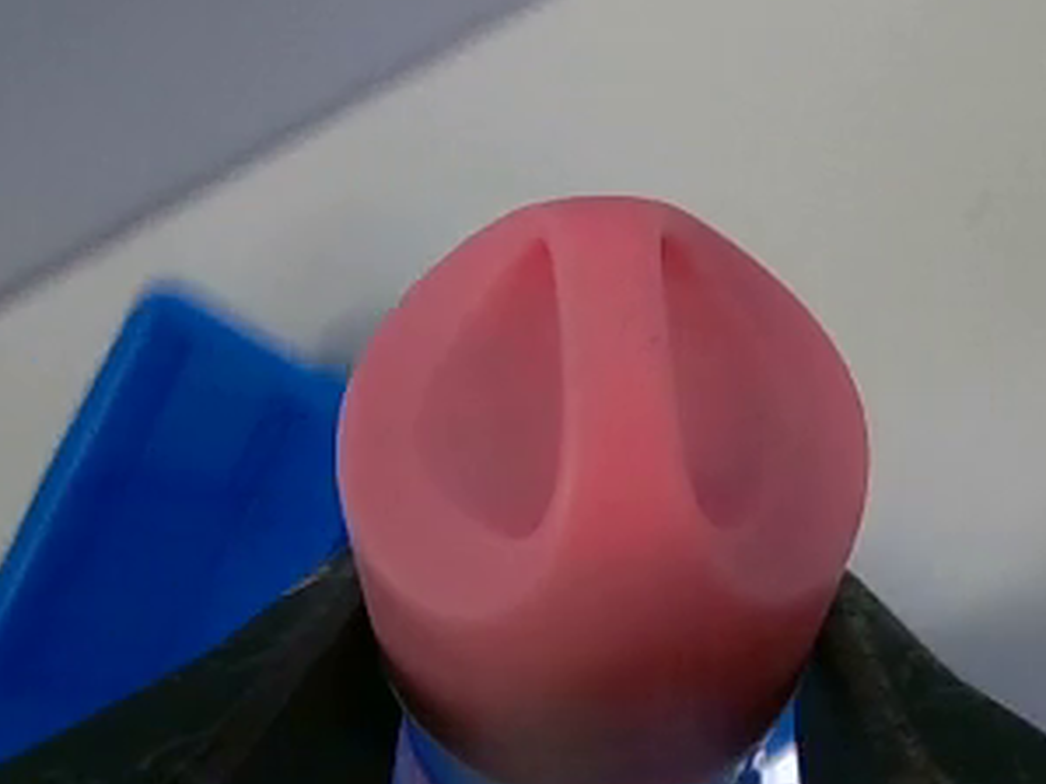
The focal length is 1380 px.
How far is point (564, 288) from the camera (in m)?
0.110
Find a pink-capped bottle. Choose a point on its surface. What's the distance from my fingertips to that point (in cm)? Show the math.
Where the fingertips would meet: pixel (598, 587), depth ≈ 14.9 cm
Pink-capped bottle: pixel (603, 428), depth ≈ 10.2 cm
Ahead = object depth - fingertip depth = 10.2 - 14.9 = -4.7 cm
Right of the fingertips ≈ 0.2 cm
Down from the fingertips ≈ -1.7 cm
Total distance = √(ahead² + right² + down²) = √((-4.7)² + 0.2² + (-1.7)²) = 5.0 cm
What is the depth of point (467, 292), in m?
0.114
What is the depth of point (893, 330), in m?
0.421
